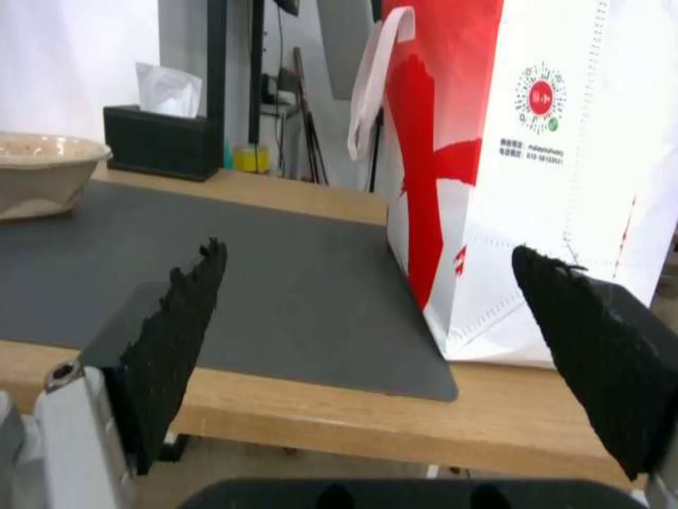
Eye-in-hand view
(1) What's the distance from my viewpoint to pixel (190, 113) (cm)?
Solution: 76.6 centimetres
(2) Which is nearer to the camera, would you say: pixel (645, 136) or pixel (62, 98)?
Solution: pixel (645, 136)
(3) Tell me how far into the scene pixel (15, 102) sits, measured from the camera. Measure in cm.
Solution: 83.6 centimetres
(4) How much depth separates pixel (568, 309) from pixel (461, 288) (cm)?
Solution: 24.5 centimetres
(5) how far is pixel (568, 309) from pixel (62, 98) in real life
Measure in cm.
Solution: 109.8 centimetres
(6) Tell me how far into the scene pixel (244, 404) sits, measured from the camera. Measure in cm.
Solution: 29.9 centimetres
